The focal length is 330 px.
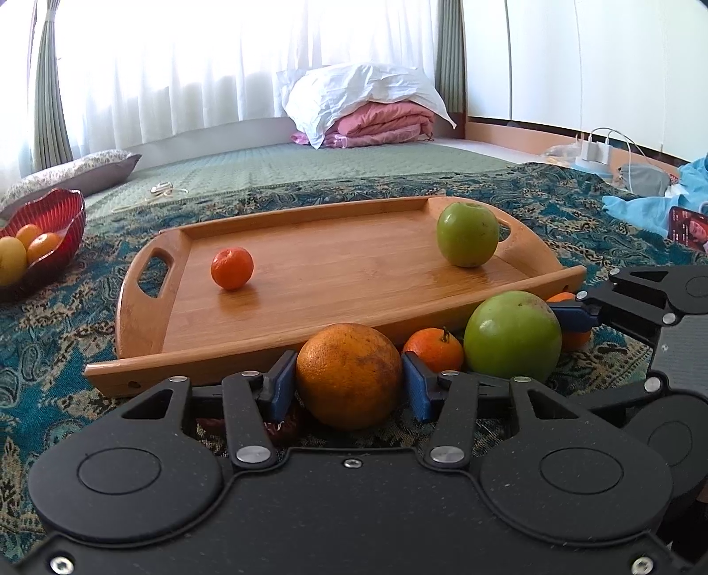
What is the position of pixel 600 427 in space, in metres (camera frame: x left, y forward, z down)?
(-0.061, 0.057, 0.036)

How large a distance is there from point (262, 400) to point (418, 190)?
519mm

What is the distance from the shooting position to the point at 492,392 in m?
0.09

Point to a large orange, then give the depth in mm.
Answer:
[348, 376], 127 mm

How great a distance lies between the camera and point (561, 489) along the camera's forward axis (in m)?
0.04

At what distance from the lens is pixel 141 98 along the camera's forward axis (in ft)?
4.01

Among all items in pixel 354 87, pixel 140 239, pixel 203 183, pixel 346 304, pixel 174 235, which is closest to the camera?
pixel 346 304

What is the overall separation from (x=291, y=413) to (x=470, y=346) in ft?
0.32

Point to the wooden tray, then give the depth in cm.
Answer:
(248, 354), 16.9 cm

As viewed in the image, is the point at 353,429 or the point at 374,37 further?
the point at 374,37

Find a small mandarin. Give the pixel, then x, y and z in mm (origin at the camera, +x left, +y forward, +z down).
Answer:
(436, 350), at (-44, 165, 37)

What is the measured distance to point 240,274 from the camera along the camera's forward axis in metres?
0.25

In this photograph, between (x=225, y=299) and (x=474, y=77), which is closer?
(x=225, y=299)

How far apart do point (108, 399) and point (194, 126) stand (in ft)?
5.36

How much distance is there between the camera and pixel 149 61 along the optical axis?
1143 mm

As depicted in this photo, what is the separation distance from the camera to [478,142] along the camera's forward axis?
1477 millimetres

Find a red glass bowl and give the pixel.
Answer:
(58, 217)

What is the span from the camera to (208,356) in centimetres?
16.2

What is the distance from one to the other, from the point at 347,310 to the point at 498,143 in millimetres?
1595

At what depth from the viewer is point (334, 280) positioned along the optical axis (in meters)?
0.27

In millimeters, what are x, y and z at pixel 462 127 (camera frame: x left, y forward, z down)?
(-642, 1694, -877)
